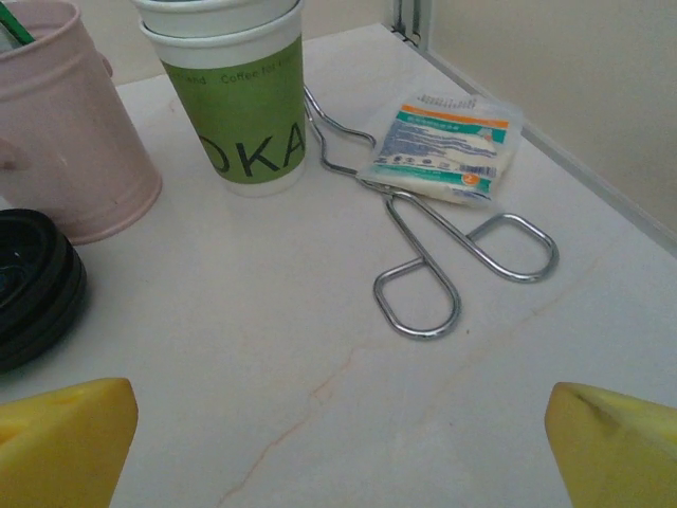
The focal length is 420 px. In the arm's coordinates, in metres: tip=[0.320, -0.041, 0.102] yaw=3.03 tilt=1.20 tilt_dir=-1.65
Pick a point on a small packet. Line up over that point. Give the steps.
Small packet: pixel (444, 143)
Where the gripper would land: (358, 496)
Error right in the image ≈ 0.066 m
Error up in the image ≈ 0.218 m
Image right, in the arm's axes = (cos(yaw), sin(yaw)) = (cos(3.03), sin(3.03)) = (-0.994, 0.111)
Image up, in the arm's axes = (-sin(yaw), cos(yaw)) = (-0.111, -0.994)
Move = error right · image right + error up · image up = 0.066 · (-0.994, 0.111) + 0.218 · (-0.111, -0.994) = (-0.090, -0.209) m
New position = tip + move = (0.320, -0.041) + (-0.090, -0.209) = (0.230, -0.250) m
Distance to move = √((-0.090)² + (-0.209)²) = 0.228 m
Lined up already (within 0.02 m)? 0.228 ≥ 0.02, so no
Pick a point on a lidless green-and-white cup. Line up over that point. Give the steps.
Lidless green-and-white cup: pixel (227, 101)
Where the gripper would land: (358, 496)
Error right in the image ≈ -0.064 m
Error up in the image ≈ 0.172 m
Image right, in the arm's axes = (cos(yaw), sin(yaw)) = (cos(3.03), sin(3.03)) = (-0.994, 0.111)
Image up, in the arm's axes = (-sin(yaw), cos(yaw)) = (-0.111, -0.994)
Move = error right · image right + error up · image up = -0.064 · (-0.994, 0.111) + 0.172 · (-0.111, -0.994) = (0.045, -0.178) m
New position = tip + move = (0.320, -0.041) + (0.045, -0.178) = (0.365, -0.219) m
Distance to move = √(0.045² + (-0.178)²) = 0.184 m
Lined up already (within 0.02 m)? 0.184 ≥ 0.02, so no
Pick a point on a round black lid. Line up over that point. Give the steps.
Round black lid: pixel (30, 286)
Where the gripper would land: (358, 496)
Error right in the image ≈ -0.148 m
Error up in the image ≈ 0.076 m
Image right, in the arm's axes = (cos(yaw), sin(yaw)) = (cos(3.03), sin(3.03)) = (-0.994, 0.111)
Image up, in the arm's axes = (-sin(yaw), cos(yaw)) = (-0.111, -0.994)
Move = error right · image right + error up · image up = -0.148 · (-0.994, 0.111) + 0.076 · (-0.111, -0.994) = (0.139, -0.092) m
New position = tip + move = (0.320, -0.041) + (0.139, -0.092) = (0.459, -0.133) m
Distance to move = √(0.139² + (-0.092)²) = 0.167 m
Lined up already (within 0.02 m)? 0.167 ≥ 0.02, so no
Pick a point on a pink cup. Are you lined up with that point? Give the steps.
Pink cup: pixel (58, 127)
Where the gripper would land: (358, 496)
Error right in the image ≈ -0.152 m
Error up in the image ≈ 0.156 m
Image right, in the arm's axes = (cos(yaw), sin(yaw)) = (cos(3.03), sin(3.03)) = (-0.994, 0.111)
Image up, in the arm's axes = (-sin(yaw), cos(yaw)) = (-0.111, -0.994)
Move = error right · image right + error up · image up = -0.152 · (-0.994, 0.111) + 0.156 · (-0.111, -0.994) = (0.134, -0.172) m
New position = tip + move = (0.320, -0.041) + (0.134, -0.172) = (0.454, -0.213) m
Distance to move = √(0.134² + (-0.172)²) = 0.218 m
Lined up (within 0.02 m)? 0.218 ≥ 0.02, so no
